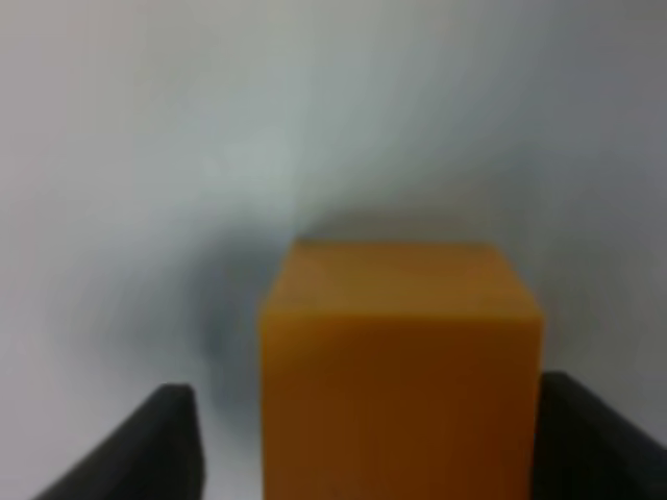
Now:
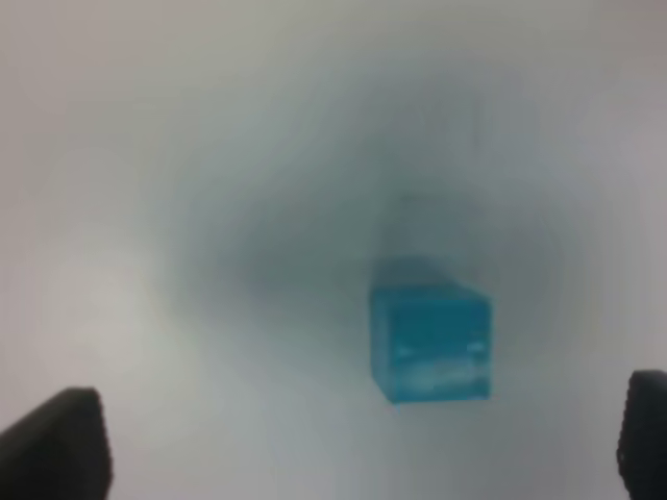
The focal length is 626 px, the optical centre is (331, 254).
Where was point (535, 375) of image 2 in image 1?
out of view
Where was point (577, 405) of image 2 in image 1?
out of view
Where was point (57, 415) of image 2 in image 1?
on the gripper
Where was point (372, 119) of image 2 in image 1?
[242, 302]
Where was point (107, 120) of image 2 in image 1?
out of view
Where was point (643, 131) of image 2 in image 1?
out of view
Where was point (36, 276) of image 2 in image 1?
out of view
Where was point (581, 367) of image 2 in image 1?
out of view
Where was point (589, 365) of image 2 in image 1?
out of view
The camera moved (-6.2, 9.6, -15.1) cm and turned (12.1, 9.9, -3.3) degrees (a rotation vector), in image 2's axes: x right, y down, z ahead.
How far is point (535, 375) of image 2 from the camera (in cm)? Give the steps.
Same point in image 1: out of view, so can't triangulate
Estimated depth: about 29.0 cm
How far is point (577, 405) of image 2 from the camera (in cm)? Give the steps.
Same point in image 1: out of view, so can't triangulate
Estimated depth: about 29.2 cm
